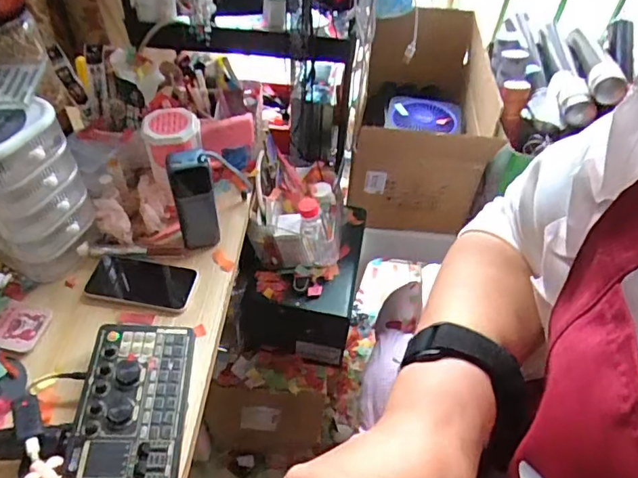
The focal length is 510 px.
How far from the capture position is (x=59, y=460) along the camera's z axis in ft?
1.657

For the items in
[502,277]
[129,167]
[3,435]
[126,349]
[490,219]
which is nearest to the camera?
[502,277]

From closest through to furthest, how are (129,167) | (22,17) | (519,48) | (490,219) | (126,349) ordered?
(490,219), (126,349), (22,17), (129,167), (519,48)

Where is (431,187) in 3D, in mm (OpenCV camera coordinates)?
(225, -103, 1038)

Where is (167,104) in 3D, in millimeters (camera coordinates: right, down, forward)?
(-244, -217, 814)

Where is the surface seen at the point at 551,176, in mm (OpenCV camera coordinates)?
(130, -35, 293)

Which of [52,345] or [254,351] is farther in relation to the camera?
[254,351]

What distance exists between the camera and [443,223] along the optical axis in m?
1.113

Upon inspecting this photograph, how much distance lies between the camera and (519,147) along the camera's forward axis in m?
0.875

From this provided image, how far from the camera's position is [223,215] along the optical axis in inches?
31.81

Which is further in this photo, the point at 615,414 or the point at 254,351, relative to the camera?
the point at 254,351

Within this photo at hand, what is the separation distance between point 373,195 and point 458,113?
10.51 inches

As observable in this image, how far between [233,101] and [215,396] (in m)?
0.562

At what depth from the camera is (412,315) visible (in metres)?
0.929

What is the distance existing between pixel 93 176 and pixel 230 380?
1.505ft

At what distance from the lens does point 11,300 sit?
0.685m

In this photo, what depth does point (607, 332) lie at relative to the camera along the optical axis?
202 millimetres

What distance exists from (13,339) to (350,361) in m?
0.947

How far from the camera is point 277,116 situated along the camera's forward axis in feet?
3.528

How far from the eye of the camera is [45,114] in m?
0.622

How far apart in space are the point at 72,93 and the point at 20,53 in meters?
0.150

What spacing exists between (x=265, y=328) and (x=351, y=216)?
0.266 meters

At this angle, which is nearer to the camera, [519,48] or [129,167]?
[129,167]
